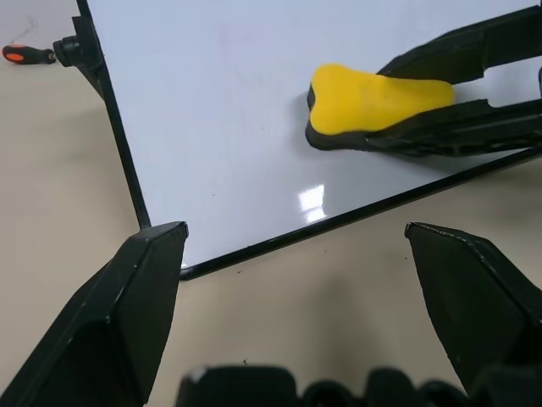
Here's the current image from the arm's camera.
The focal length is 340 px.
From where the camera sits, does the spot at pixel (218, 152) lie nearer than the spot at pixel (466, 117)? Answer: no
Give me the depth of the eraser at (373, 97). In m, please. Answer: approx. 0.146m
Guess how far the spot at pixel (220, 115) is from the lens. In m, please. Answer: approx. 0.158m
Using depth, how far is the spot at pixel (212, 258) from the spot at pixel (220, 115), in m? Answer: approx. 0.067m
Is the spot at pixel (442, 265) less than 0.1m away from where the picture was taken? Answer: yes
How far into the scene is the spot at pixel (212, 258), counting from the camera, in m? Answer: approx. 0.142m
